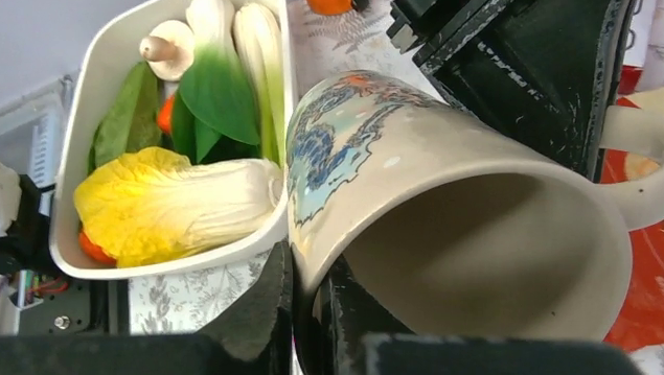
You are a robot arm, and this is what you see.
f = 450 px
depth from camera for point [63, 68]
67.9 cm
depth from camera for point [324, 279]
10.7 cm
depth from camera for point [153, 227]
41.2 cm
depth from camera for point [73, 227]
46.2 cm
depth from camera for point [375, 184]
10.9 cm
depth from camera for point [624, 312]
33.9 cm
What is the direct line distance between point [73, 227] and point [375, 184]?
45.4 cm
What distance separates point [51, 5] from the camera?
58.8 cm
